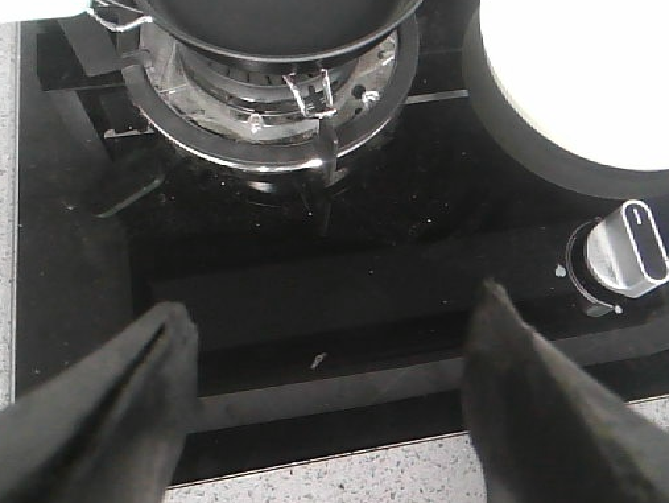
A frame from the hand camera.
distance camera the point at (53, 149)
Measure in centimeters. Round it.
About 37 cm
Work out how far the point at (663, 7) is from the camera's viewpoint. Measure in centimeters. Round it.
About 43 cm
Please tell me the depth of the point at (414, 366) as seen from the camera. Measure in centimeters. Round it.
About 34 cm
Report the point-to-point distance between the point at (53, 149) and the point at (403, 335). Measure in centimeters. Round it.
About 22 cm
